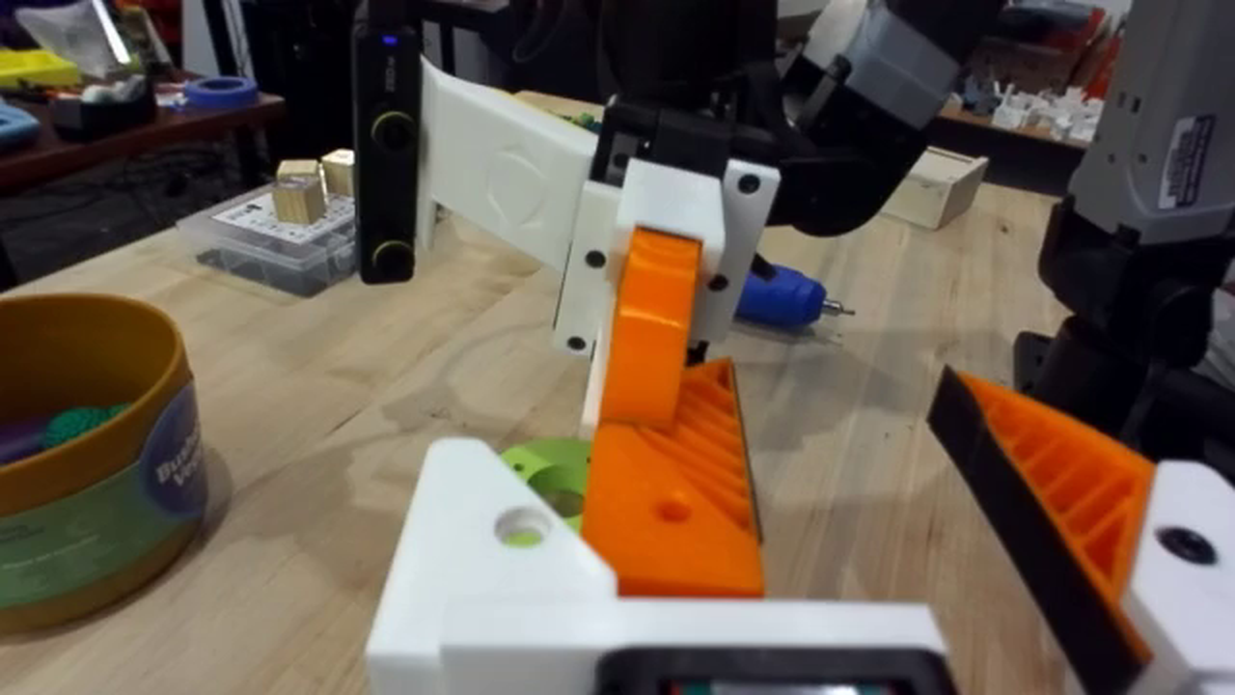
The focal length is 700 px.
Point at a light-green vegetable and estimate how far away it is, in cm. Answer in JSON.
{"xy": [550, 473], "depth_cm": 36.6}
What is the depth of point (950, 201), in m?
0.722
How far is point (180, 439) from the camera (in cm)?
31.1
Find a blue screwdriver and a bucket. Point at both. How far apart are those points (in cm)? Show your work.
Blue screwdriver: pixel (784, 300), depth ≈ 52.2 cm
Bucket: pixel (87, 481), depth ≈ 27.1 cm
Offset in the image plane ≈ 34.2 cm
Depth offset = 52.2 - 27.1 = 25.1 cm
Total distance = sqrt(offset in the image plane^2 + depth offset^2) = sqrt(34.2^2 + 25.1^2) = 42.4 cm
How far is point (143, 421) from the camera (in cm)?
28.6
